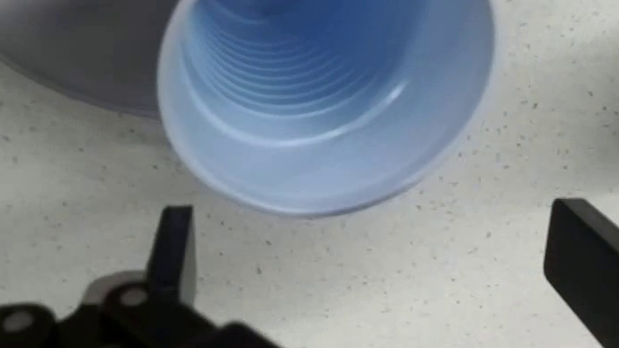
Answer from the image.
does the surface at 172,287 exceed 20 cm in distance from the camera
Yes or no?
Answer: No.
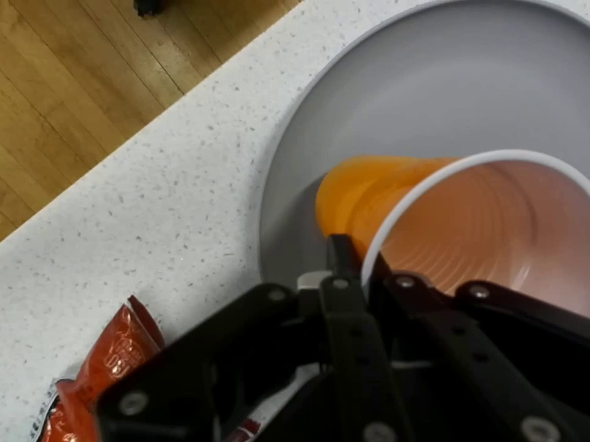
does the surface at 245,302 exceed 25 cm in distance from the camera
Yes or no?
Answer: No.
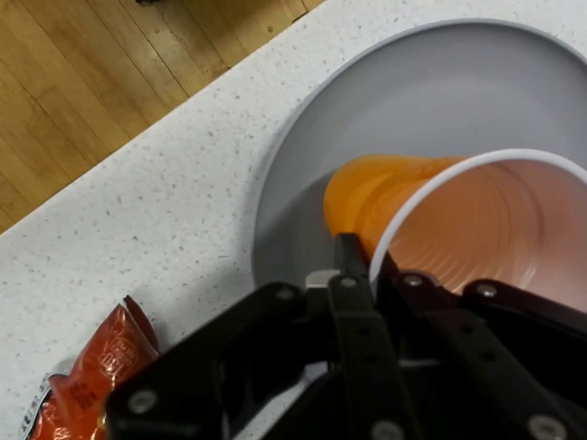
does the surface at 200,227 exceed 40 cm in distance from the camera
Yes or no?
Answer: No.
